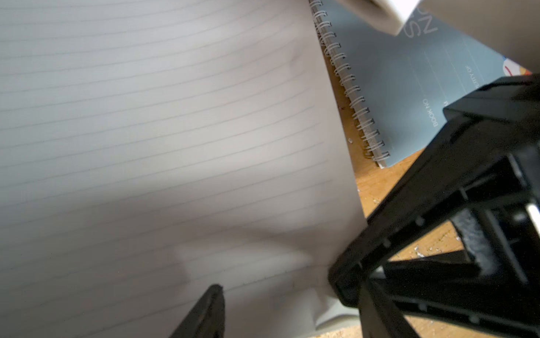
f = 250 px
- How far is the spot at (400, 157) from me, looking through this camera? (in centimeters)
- roughly 17.9cm
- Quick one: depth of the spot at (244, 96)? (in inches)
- roughly 5.5in
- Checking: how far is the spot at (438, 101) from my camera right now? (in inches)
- roughly 7.6in
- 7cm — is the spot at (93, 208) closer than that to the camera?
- no
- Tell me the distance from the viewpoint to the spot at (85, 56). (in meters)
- roughly 0.129m
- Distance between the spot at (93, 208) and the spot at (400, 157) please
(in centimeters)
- roughly 19.1cm
